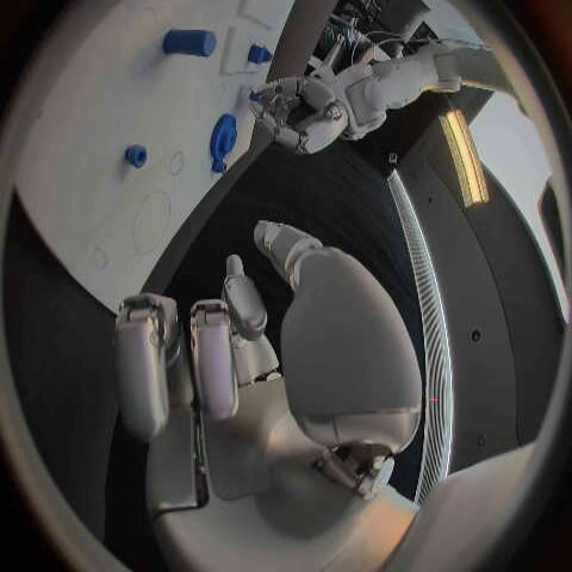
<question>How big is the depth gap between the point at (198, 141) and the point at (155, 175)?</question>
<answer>4.0 centimetres</answer>
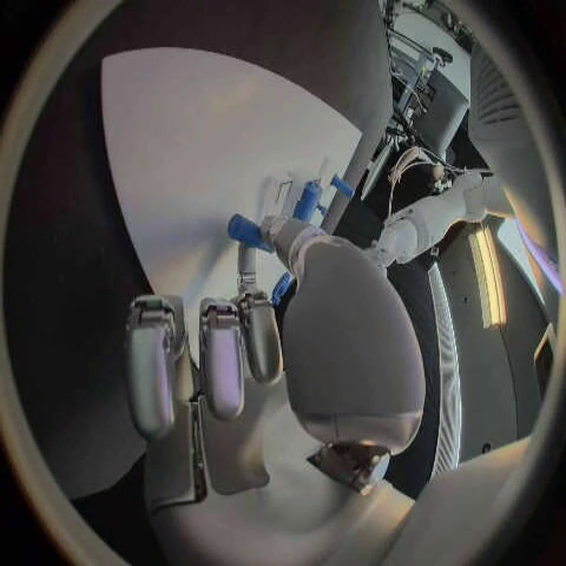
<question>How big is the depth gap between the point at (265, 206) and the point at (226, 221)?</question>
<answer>3.1 centimetres</answer>
